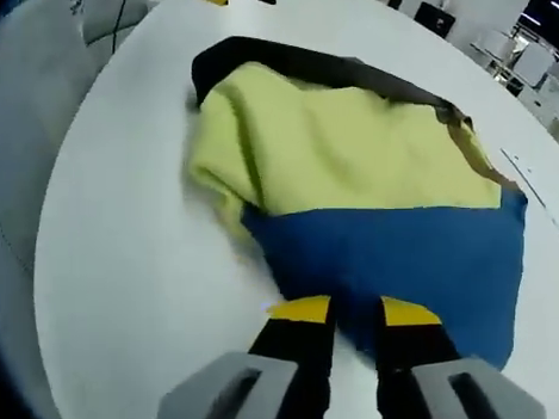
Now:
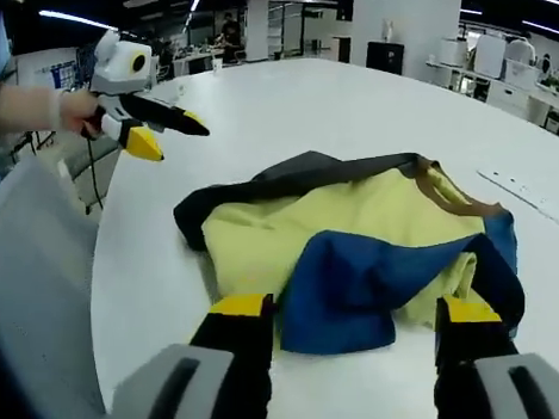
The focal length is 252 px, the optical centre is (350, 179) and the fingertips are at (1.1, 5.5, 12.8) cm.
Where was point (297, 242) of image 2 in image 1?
[316, 135]
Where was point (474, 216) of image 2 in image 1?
[495, 183]
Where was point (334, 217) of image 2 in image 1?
[363, 127]
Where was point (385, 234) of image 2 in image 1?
[411, 165]
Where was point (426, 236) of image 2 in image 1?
[448, 184]
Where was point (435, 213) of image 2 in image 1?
[461, 164]
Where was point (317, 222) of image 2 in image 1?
[345, 124]
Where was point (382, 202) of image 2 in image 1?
[413, 133]
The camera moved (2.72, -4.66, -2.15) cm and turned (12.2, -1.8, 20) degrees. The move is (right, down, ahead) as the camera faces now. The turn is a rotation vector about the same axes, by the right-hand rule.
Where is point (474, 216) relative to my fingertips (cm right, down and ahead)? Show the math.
Match in image 1: (495, 183)
Lens distortion: too large to triangulate
Estimated depth ≈ 27.8 cm
Right of the camera ≈ 15.1 cm
Down from the camera ≈ 4.5 cm
Offset = (right, down, depth) − fingertips = (15.1, 4.5, 27.8) − (1.1, 5.5, 12.8) = (14.0, -1.0, 15.0) cm
Between the fingers? no
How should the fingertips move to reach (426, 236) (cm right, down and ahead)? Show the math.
Match in image 1: (448, 184)
Lens distortion: too large to triangulate
Estimated depth ≈ 25.1 cm
Right of the camera ≈ 7.9 cm
Down from the camera ≈ 6.0 cm
Offset = (right, down, depth) − fingertips = (7.9, 6.0, 25.1) − (1.1, 5.5, 12.8) = (6.8, 0.5, 12.3) cm
Between the fingers? no
